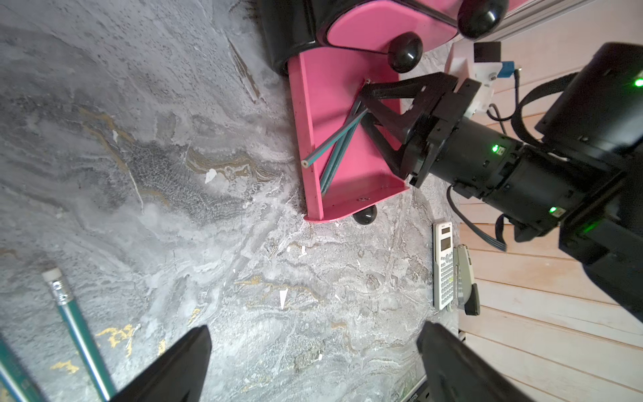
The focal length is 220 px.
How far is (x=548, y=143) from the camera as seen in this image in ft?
0.56

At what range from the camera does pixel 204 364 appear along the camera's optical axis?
9.0 centimetres

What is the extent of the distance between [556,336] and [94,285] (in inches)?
30.98

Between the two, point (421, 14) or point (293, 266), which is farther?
point (293, 266)

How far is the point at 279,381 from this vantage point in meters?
0.23

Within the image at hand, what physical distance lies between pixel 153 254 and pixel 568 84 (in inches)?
13.57

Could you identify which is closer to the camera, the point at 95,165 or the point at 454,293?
the point at 95,165

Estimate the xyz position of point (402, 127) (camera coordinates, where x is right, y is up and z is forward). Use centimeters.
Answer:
(8.0, 6.6, 20.7)

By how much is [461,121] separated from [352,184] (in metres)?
0.13

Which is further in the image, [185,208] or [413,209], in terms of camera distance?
[413,209]

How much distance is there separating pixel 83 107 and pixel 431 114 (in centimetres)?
25.3

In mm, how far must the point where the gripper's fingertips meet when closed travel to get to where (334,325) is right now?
204

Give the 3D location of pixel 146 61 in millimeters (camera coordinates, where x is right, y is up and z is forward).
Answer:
(-118, 94, 156)

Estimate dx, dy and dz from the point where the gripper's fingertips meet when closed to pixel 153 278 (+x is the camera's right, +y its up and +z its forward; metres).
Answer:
(-0.115, 0.002, 0.063)

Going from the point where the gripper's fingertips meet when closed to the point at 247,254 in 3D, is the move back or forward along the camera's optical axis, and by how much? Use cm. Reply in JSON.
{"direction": "forward", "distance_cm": 10.9}

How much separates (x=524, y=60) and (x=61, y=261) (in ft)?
2.74

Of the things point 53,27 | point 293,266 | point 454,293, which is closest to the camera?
point 53,27

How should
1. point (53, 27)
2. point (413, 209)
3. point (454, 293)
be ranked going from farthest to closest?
point (454, 293) > point (413, 209) > point (53, 27)

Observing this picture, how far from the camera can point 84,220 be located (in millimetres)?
137

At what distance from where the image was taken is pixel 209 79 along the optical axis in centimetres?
18.3

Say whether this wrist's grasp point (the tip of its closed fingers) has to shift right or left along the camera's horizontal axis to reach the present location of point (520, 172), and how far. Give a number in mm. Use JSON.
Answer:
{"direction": "right", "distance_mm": 166}

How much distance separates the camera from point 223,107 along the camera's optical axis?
0.624ft

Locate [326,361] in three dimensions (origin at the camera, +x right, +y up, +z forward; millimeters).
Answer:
(13, -177, 270)

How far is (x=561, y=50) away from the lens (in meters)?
0.49

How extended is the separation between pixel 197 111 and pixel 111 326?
0.495ft

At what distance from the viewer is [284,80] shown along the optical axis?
0.23 m

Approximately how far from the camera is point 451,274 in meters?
0.50
